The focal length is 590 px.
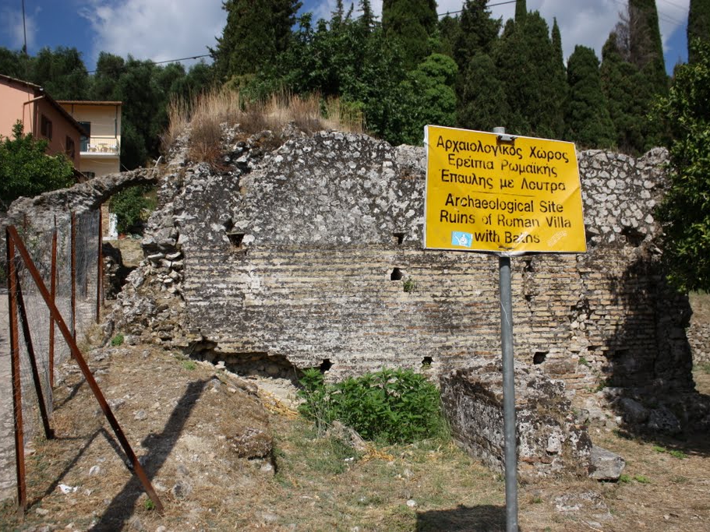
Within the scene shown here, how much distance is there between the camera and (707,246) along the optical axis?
6097mm

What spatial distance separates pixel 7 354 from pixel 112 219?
17393mm

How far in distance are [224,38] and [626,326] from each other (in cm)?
2470

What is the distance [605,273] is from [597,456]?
305 centimetres

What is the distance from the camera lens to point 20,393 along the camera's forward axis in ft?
14.3

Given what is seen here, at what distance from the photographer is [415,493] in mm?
5277

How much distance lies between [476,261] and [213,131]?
391 cm

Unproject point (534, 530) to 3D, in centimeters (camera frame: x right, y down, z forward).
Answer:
(140, 207, 459)

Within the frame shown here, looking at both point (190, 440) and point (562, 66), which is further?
point (562, 66)

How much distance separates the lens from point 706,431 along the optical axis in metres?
7.79

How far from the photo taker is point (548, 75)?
2566 cm

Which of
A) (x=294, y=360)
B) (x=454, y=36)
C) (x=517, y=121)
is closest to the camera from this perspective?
(x=294, y=360)

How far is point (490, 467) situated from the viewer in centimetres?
586

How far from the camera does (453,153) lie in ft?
10.6

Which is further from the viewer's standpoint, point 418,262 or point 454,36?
point 454,36

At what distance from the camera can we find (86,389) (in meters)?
6.10

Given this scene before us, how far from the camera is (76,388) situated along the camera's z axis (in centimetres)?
616

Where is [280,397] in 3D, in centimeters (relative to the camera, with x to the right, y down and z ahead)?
(-91, 163, 732)

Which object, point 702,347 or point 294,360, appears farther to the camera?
point 702,347

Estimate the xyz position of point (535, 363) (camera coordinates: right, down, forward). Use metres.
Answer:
(2.45, 1.32, 8.00)

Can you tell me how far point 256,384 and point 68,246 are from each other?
281 centimetres

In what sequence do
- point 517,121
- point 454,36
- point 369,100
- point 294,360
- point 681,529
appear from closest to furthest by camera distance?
point 681,529 < point 294,360 < point 369,100 < point 517,121 < point 454,36

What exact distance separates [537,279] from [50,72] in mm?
33433
